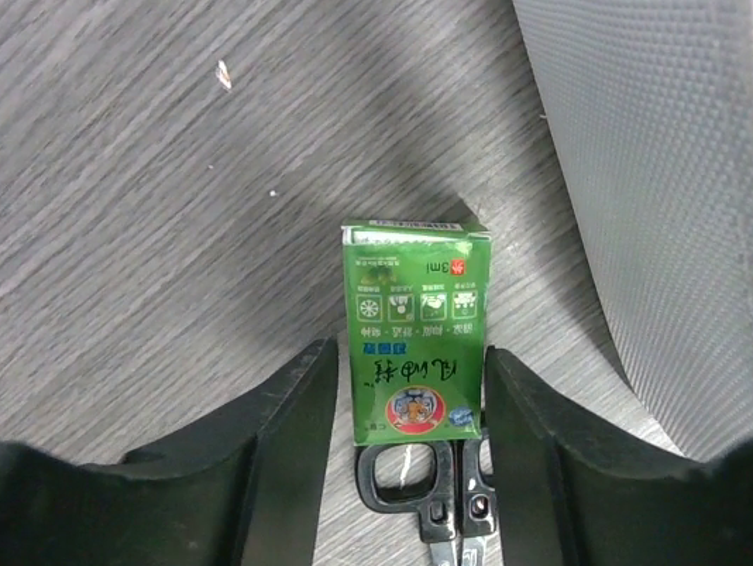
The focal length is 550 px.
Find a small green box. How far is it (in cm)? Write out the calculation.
Position in the image: (413, 274)
Endpoints: (349, 332), (484, 332)
Apparent size = 484 - 349 = 135 px
Physical size ~ 3.3 cm
Depth = focal length * physical size / apparent size = 550 * 3.3 / 135 = 13.4 cm
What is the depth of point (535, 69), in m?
0.12
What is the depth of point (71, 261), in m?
0.14
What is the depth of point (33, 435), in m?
0.15
